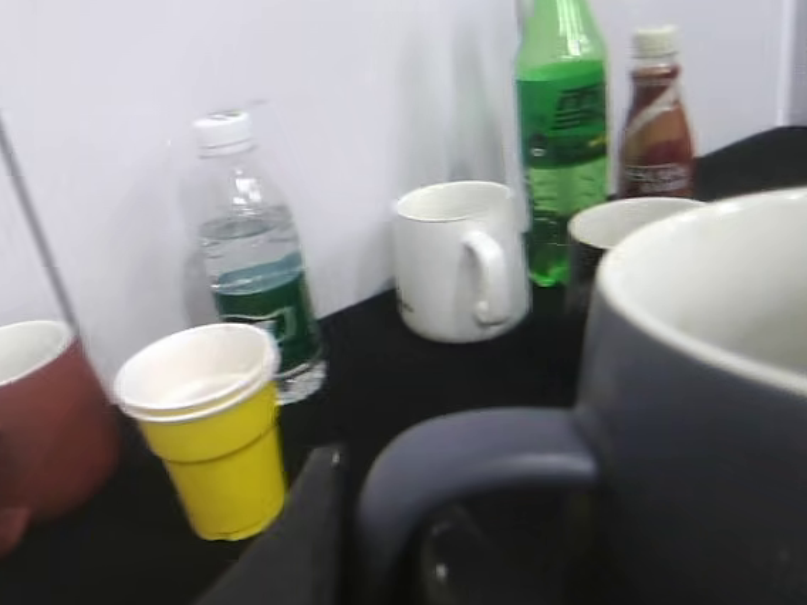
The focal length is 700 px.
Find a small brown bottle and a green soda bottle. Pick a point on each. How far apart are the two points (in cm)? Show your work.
Small brown bottle: at (654, 114), depth ≈ 51.7 cm
Green soda bottle: at (561, 137), depth ≈ 45.9 cm
Gap across the image ≈ 9.0 cm
Depth gap = 51.7 - 45.9 = 5.8 cm
Distance = √(gap across the image² + depth gap²) = √(9.0² + 5.8²) = 10.7 cm
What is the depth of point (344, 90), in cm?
48.6
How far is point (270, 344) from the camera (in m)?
0.315
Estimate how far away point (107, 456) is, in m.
0.369
